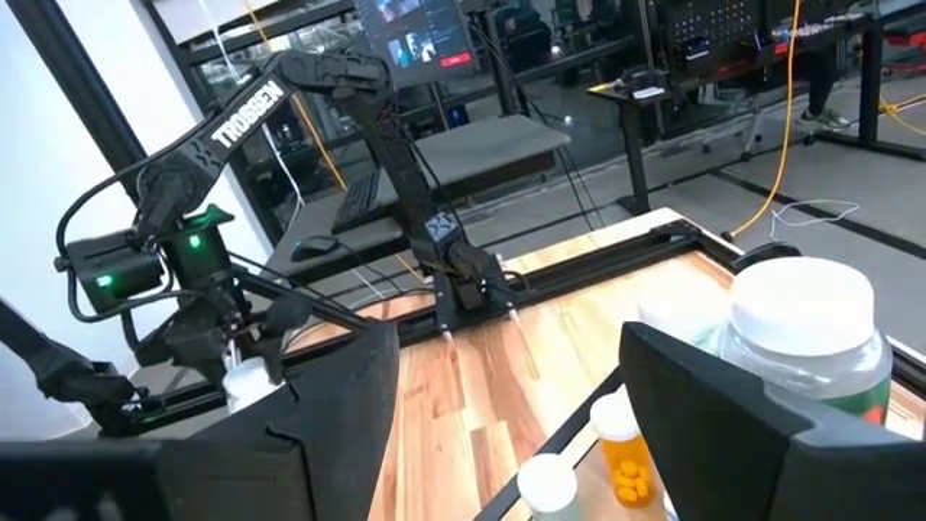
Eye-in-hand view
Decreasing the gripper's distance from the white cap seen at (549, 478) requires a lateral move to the right.
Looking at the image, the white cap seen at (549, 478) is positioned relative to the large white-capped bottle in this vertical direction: down.
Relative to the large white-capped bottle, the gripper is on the left.
